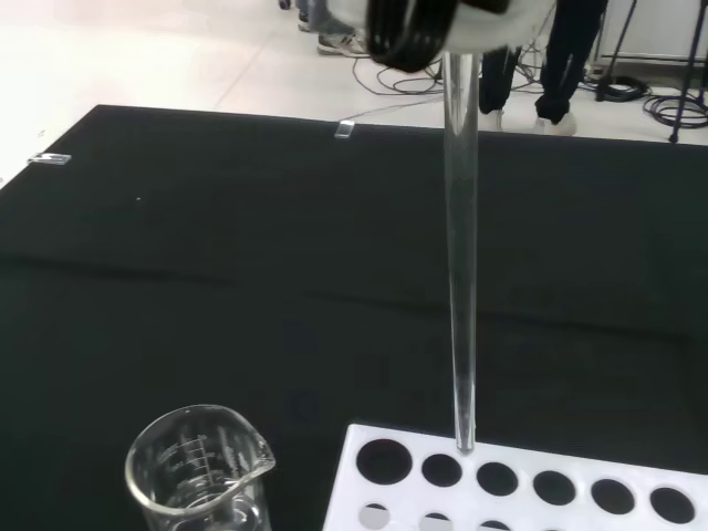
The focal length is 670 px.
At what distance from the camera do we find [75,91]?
277.2cm

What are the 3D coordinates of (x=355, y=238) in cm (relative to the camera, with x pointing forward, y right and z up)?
(66.9, -0.2, 2.8)

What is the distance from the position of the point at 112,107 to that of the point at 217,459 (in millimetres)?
652

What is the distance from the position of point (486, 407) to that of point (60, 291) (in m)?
0.39

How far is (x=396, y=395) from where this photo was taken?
0.51 metres

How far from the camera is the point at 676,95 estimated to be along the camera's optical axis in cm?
265.3

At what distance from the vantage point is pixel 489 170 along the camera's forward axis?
2.511 ft

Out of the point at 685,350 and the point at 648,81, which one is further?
the point at 648,81

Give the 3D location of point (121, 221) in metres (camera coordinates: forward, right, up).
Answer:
(0.699, -0.243, 0.046)

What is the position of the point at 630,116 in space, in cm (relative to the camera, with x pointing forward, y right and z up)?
(254.3, 101.7, 56.0)

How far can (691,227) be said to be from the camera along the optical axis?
672 mm

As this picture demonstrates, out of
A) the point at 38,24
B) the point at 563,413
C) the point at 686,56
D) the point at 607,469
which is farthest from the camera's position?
the point at 38,24

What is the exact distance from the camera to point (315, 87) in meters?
2.76

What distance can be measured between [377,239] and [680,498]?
1.239ft

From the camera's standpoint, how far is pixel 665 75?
8.998 feet

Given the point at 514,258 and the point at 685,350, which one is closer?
the point at 685,350

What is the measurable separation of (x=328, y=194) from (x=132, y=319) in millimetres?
253

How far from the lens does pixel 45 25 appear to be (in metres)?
3.38

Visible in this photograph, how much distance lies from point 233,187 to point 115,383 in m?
0.29

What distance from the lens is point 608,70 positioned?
2.76 metres

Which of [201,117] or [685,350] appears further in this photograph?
[201,117]

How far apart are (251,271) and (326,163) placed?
0.692 ft

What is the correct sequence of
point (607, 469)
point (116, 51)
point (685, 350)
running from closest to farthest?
point (607, 469)
point (685, 350)
point (116, 51)
